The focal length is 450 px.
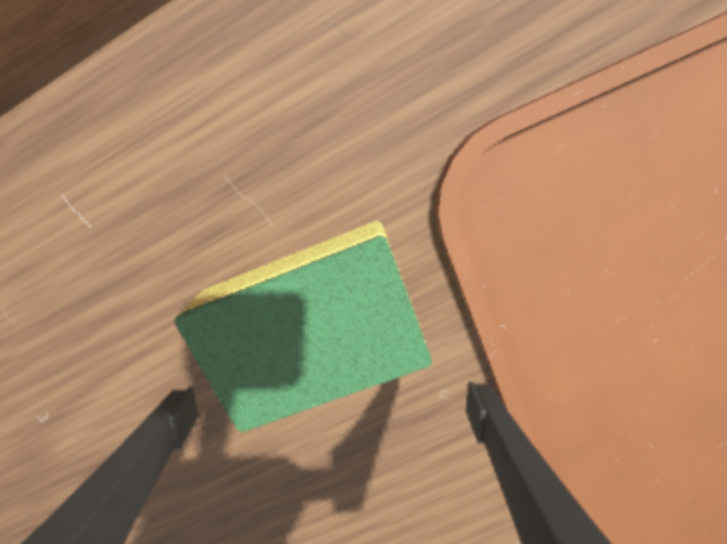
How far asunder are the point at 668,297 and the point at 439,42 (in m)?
0.16

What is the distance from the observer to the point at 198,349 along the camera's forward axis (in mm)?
178

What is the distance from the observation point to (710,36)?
176 mm

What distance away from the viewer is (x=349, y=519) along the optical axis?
0.25 metres

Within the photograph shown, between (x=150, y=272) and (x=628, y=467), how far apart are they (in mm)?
271

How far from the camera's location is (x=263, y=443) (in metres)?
0.23

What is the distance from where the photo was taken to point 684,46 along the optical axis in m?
0.18

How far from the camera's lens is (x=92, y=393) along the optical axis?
0.731 ft

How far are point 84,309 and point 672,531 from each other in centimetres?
34.7

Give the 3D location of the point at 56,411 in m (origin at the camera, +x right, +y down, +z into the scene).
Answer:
(-0.160, 0.073, 0.225)

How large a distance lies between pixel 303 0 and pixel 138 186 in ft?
0.33

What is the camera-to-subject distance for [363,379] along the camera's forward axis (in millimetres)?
183

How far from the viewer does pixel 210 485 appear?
0.24 metres

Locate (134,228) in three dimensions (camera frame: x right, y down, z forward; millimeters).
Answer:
(-102, -18, 201)

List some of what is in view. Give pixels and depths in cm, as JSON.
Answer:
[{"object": "tray", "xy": [690, 279], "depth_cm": 21.1}, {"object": "sponge", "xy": [305, 329], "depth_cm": 17.7}]
